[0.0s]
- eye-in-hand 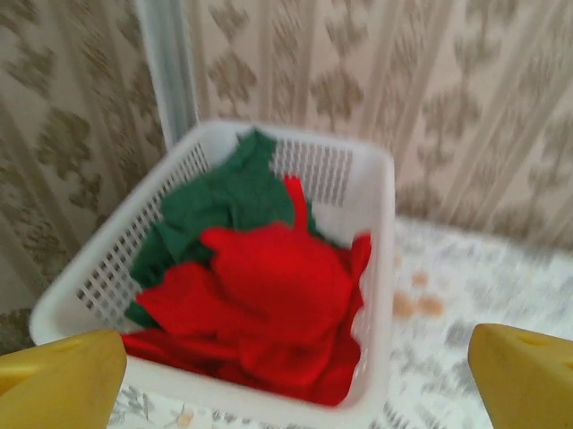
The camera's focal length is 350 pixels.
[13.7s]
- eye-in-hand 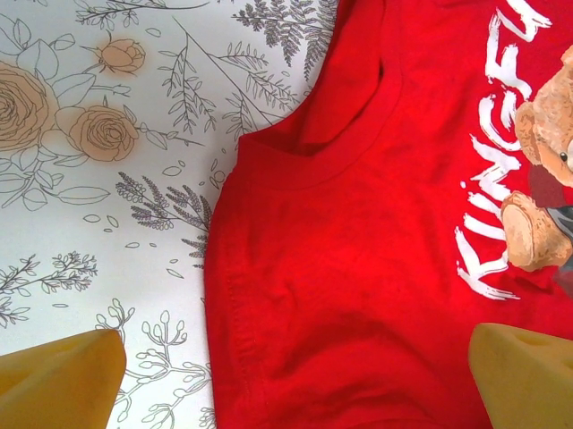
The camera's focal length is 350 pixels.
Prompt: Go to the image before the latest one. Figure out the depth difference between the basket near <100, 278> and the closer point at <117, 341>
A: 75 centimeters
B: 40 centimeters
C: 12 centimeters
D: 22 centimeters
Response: D

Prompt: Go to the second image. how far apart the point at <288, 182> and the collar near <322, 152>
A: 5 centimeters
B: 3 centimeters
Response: B

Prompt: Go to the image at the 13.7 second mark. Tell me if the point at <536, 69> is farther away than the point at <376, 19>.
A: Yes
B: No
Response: A

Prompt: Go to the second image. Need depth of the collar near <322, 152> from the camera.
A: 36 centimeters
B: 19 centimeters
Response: B

